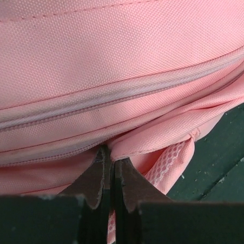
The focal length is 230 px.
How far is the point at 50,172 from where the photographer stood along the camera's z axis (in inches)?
5.28

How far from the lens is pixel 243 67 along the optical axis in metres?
0.139

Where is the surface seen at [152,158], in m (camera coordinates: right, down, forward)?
(0.019, 0.022, 0.143)

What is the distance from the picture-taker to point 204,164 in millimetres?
236

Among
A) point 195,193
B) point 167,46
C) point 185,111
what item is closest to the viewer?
point 167,46

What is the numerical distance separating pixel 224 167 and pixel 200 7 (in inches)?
7.22

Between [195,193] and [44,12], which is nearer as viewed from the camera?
[44,12]

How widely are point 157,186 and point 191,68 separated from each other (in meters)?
0.068

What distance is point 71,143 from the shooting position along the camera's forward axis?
0.394ft

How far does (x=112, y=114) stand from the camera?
0.120m

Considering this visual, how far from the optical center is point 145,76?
0.111 metres

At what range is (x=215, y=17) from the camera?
11.7cm

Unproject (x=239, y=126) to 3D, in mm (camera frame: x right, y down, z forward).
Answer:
(125, 5, 252)

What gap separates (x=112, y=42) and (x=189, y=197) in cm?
18.3

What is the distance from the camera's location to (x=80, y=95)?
0.338 feet

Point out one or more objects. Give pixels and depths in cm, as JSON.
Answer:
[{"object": "limp-looking student bag", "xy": [98, 71], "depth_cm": 10.2}]

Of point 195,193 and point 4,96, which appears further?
point 195,193
